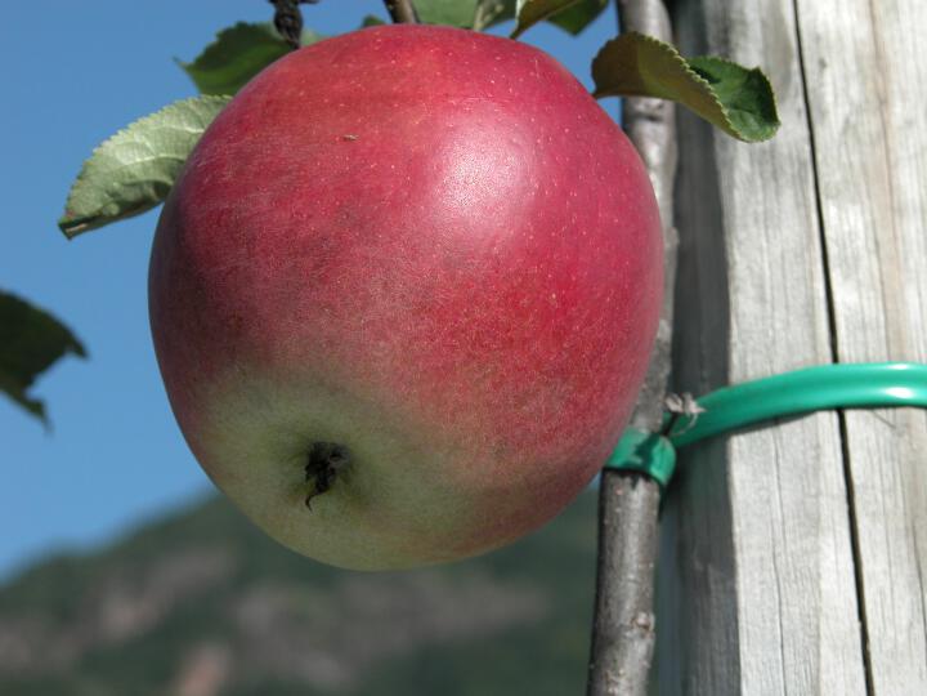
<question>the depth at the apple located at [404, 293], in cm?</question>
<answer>30.0 cm</answer>
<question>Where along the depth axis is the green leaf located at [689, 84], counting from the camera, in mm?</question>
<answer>334 mm</answer>
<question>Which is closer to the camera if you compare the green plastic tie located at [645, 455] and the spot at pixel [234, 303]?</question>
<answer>the spot at pixel [234, 303]</answer>
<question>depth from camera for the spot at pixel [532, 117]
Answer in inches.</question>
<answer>12.5 in</answer>
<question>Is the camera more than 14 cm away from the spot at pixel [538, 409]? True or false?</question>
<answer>true</answer>
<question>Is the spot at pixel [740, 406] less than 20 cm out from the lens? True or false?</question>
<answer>false</answer>
